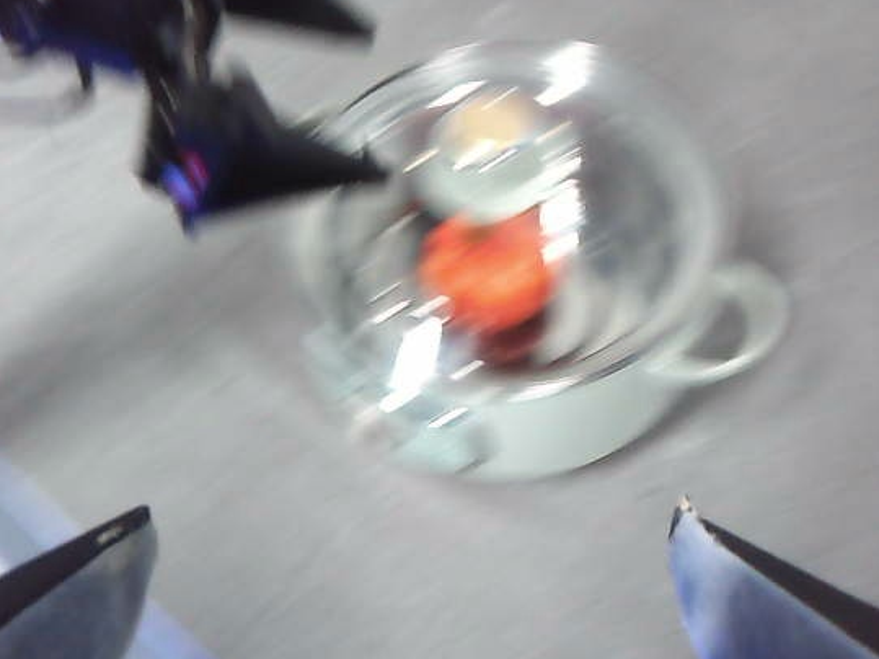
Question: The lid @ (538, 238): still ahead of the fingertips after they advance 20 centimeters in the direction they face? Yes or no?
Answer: yes

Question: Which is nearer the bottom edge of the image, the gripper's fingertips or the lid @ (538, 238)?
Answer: the gripper's fingertips

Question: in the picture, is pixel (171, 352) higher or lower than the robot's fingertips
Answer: higher

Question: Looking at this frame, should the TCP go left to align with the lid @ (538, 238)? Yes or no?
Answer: no

